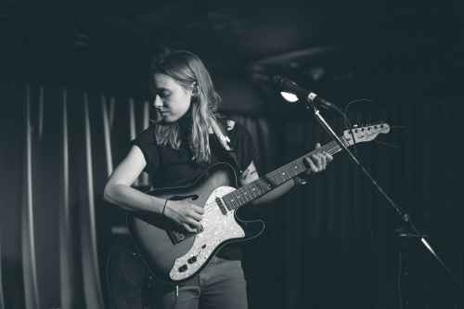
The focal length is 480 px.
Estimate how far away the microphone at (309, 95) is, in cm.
227.7
